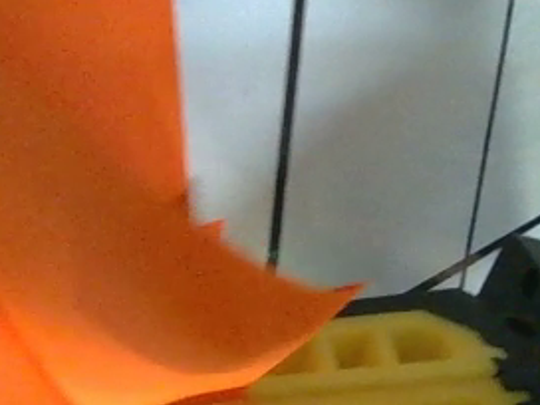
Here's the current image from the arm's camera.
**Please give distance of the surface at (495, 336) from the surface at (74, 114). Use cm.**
8.8 cm

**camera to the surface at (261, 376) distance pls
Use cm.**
13.1 cm

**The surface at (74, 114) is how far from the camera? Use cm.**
10.9 cm

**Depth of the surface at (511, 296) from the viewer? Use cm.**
17.5 cm

